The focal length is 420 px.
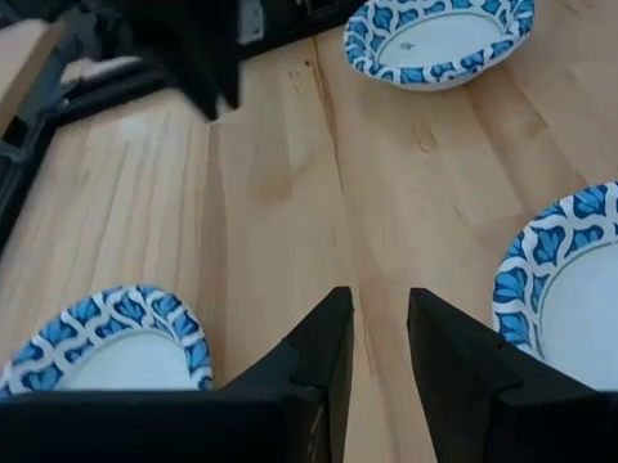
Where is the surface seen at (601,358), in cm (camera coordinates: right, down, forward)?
(17.0, 7.4, 22.4)

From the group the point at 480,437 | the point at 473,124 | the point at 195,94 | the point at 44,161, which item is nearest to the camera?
the point at 480,437

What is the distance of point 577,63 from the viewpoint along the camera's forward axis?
36.6cm

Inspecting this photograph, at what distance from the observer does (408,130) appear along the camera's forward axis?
392mm

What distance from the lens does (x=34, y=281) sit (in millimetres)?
456

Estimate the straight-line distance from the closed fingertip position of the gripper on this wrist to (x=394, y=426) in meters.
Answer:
0.177

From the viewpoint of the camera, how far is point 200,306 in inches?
14.18

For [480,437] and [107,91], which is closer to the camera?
[480,437]

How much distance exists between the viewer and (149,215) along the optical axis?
0.453m

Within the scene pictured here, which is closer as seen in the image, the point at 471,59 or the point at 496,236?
the point at 496,236

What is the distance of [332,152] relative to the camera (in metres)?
0.411

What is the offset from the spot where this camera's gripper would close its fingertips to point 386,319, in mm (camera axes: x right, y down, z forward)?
(34, 43, 184)

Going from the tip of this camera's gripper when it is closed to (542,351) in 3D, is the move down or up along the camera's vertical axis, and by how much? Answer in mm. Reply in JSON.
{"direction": "down", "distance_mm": 51}

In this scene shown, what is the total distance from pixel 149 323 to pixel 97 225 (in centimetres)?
19.0

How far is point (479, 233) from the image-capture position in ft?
0.996

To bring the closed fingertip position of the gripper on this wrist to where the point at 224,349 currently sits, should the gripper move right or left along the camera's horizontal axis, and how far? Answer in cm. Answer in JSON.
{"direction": "left", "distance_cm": 8.5}

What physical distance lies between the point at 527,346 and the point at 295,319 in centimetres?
16.6

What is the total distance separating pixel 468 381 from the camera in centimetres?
6.6

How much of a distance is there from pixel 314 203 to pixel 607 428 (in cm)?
34.8

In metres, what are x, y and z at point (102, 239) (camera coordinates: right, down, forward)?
(-0.214, 0.009, 0.458)

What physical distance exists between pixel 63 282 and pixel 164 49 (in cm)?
26.3

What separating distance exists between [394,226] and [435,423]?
10.23 inches

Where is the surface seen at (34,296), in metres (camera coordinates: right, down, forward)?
(-0.272, 0.065, 0.441)

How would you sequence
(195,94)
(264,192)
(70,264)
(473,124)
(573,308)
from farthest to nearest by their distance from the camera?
1. (70,264)
2. (264,192)
3. (473,124)
4. (195,94)
5. (573,308)

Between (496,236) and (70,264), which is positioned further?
(70,264)

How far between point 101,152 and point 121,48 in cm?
28.8

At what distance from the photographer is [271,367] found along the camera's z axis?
2.56 inches
